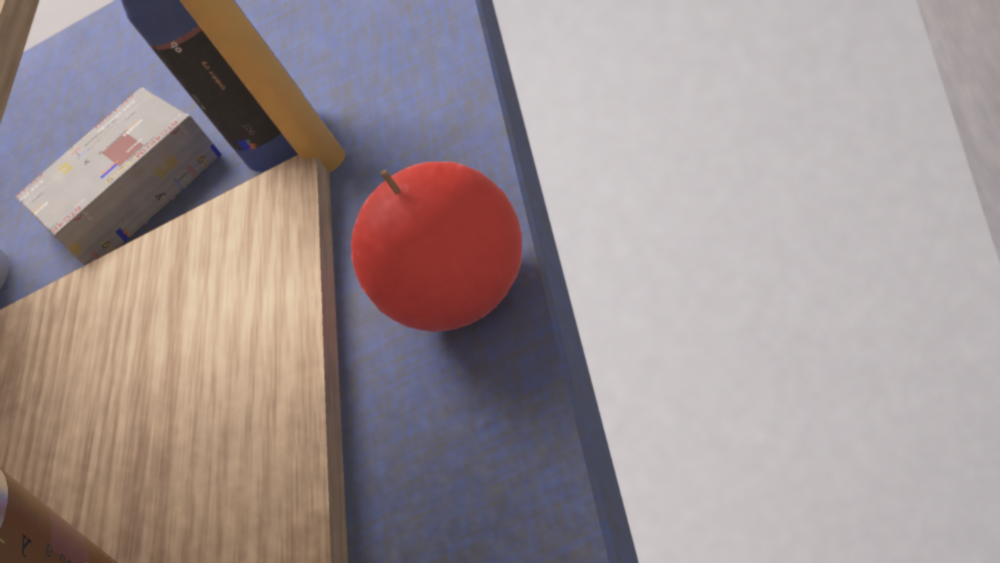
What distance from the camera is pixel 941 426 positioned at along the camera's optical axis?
143.7 centimetres

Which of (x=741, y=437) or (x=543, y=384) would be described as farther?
(x=741, y=437)

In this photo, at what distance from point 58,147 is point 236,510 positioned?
0.402m

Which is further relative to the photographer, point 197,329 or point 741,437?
point 741,437

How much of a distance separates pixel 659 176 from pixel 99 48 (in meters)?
1.223

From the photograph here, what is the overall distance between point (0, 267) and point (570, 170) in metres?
1.455

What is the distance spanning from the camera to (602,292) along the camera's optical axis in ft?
6.069

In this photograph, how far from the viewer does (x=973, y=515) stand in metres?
1.346

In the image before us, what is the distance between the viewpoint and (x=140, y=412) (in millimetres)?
528

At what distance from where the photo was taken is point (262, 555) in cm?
43.6

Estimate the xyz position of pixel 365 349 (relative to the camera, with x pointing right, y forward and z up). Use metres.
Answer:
(-0.054, 0.505, -0.027)

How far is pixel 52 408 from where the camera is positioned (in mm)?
561

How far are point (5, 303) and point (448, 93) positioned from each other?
0.878 ft

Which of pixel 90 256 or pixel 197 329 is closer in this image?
pixel 197 329

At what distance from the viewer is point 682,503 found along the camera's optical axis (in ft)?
5.027

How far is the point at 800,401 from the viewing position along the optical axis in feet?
5.092

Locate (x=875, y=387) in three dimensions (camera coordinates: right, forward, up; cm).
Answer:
(44.7, 151.4, -12.6)
